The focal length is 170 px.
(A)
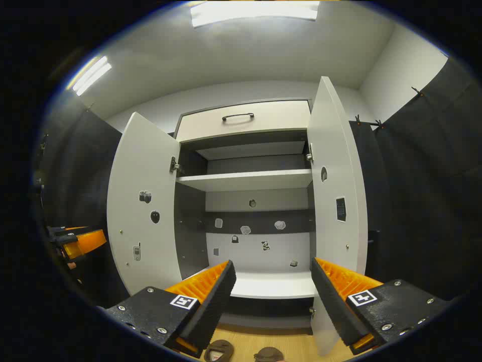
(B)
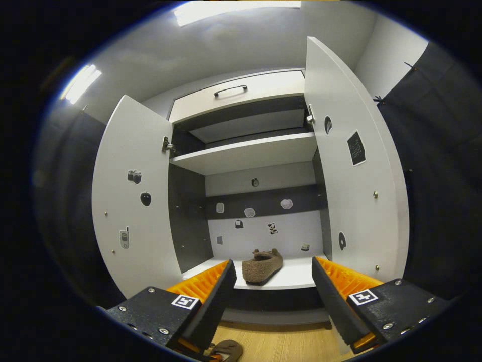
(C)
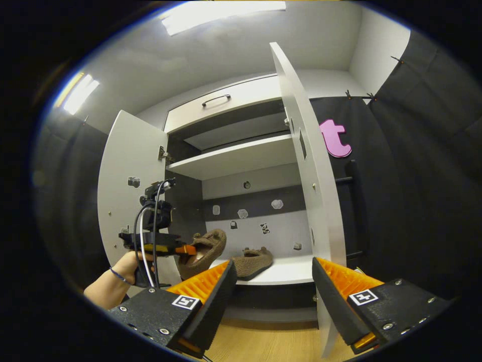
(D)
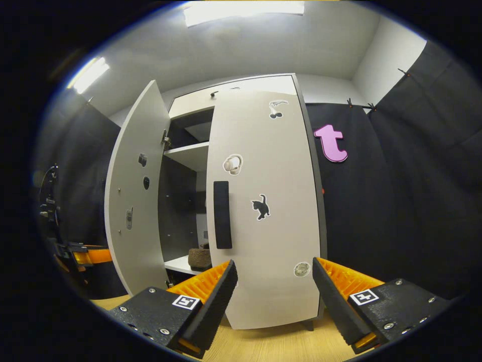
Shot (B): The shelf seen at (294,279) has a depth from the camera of 366 mm.
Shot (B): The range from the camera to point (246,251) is 651 mm.
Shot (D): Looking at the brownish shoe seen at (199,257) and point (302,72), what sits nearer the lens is the brownish shoe seen at (199,257).
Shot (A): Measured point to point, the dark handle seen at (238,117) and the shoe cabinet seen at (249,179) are 276 mm apart.
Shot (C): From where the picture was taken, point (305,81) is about 1702 mm away.
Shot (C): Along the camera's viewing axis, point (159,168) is 547 mm out.
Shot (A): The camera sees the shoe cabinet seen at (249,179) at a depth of 573 mm.
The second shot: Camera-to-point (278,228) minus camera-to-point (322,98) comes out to 384 mm.
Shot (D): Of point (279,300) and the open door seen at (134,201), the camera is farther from the open door seen at (134,201).
